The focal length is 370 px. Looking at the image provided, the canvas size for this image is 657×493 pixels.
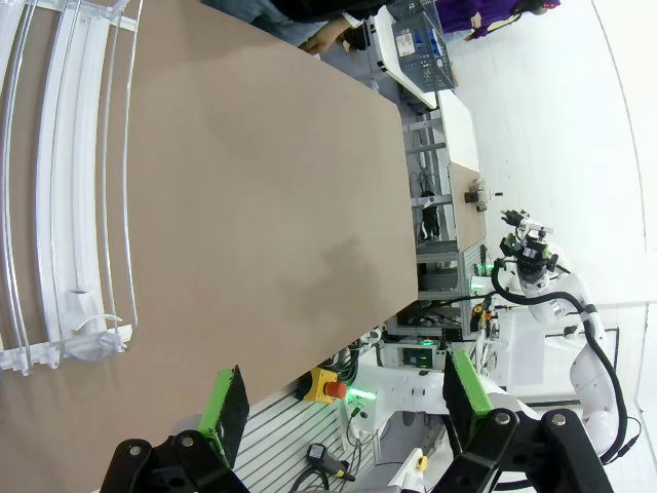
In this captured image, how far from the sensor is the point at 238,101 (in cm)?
50.6

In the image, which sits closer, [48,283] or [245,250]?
[48,283]

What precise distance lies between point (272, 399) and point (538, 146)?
415.1 centimetres

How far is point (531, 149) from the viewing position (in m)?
3.724

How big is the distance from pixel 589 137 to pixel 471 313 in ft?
8.689

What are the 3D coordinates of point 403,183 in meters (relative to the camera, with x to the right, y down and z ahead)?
(0.203, -0.245, 1.079)

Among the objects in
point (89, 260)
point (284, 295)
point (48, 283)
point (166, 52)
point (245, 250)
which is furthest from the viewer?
point (284, 295)

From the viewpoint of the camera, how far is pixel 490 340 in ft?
8.910

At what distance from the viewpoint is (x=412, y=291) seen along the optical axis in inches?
42.82

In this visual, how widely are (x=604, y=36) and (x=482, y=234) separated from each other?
300.4 centimetres

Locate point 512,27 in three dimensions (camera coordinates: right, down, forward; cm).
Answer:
(216.8, -292.0, 353.8)

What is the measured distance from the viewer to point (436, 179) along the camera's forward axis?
13.214ft

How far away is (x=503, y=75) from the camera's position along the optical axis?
3.746 metres

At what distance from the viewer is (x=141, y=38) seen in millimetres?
353

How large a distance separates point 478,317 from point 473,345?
22.3 centimetres

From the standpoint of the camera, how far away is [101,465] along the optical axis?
0.299 m

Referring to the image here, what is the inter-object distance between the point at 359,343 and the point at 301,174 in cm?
56.9

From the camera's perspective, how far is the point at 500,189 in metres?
4.005

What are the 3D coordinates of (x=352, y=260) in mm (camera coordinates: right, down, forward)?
(35, -11, 780)

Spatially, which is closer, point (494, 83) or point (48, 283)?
point (48, 283)

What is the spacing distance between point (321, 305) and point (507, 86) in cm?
430.6

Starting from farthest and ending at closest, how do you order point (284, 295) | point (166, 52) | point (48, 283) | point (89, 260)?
point (284, 295) → point (166, 52) → point (89, 260) → point (48, 283)

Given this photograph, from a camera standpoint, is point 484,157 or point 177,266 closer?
point 177,266
